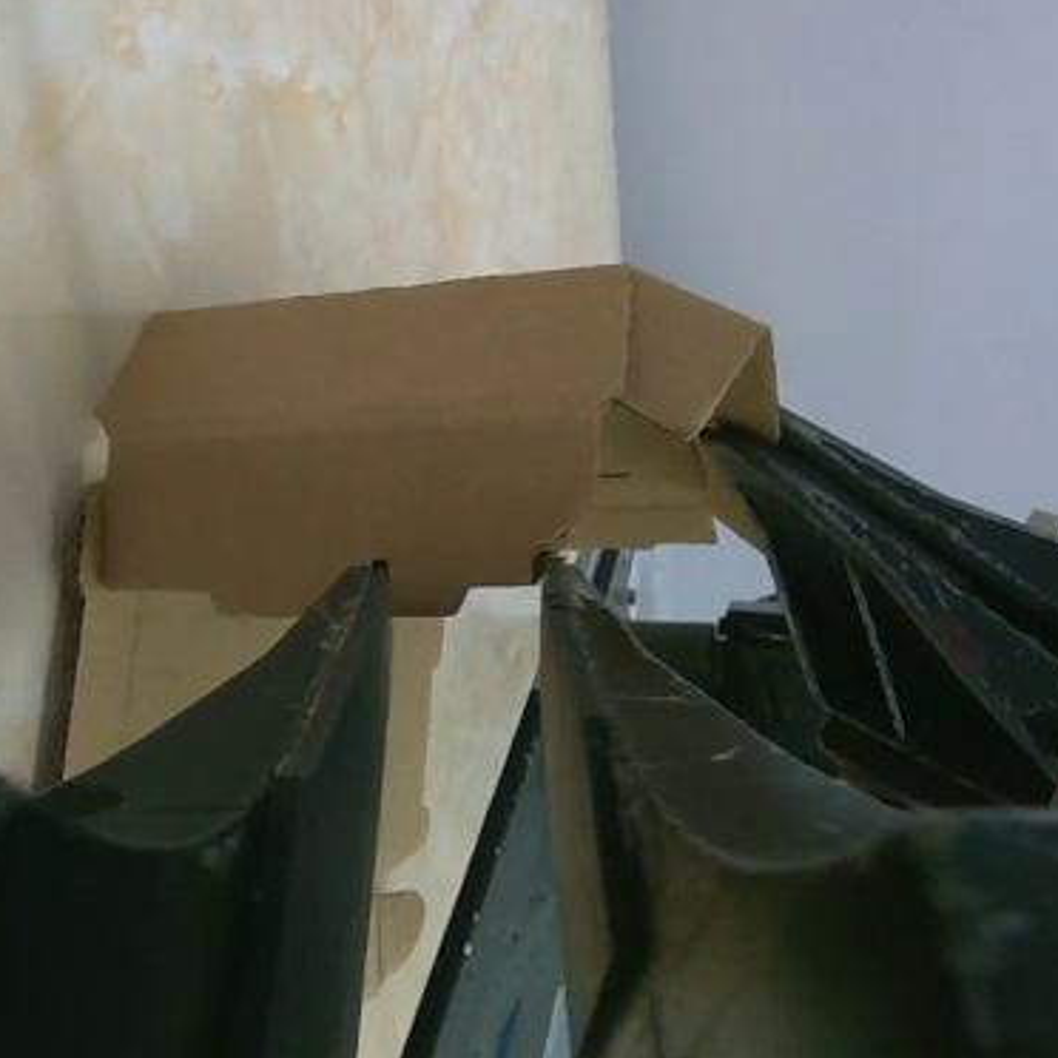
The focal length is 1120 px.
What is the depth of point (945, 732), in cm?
22.5
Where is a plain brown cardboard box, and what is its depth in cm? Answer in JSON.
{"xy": [459, 430], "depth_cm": 15.5}
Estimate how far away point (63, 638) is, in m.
0.166
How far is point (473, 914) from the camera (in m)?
0.380
